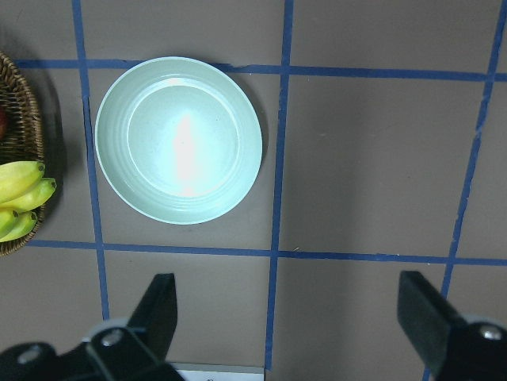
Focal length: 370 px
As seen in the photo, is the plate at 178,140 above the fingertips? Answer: Yes.
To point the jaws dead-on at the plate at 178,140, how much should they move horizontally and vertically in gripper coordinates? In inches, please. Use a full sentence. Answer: It's 4.6 in to the left and 1.4 in up in the gripper's frame.
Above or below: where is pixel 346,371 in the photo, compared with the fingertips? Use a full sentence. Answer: In the photo, pixel 346,371 is below the fingertips.
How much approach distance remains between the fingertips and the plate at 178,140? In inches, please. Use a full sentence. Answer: The along-axis distance from the fingertips to the plate at 178,140 works out to 12.0 in.
